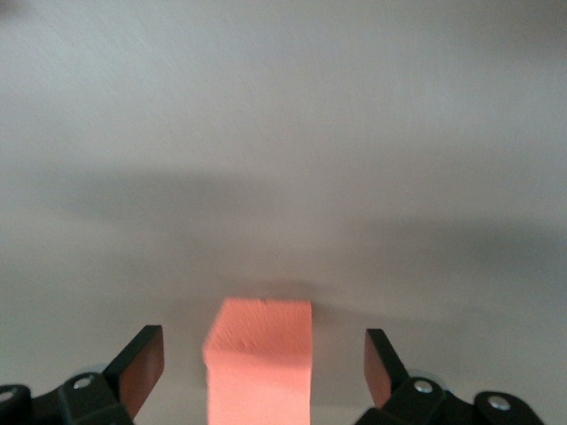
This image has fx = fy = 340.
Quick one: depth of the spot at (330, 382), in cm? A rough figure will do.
25 cm.
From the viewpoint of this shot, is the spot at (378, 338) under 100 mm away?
Nope.
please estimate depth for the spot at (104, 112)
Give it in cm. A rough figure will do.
22 cm.
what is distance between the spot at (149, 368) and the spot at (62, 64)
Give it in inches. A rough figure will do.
8 in.
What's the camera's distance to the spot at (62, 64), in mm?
211 mm.
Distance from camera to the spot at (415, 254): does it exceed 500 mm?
Nope.
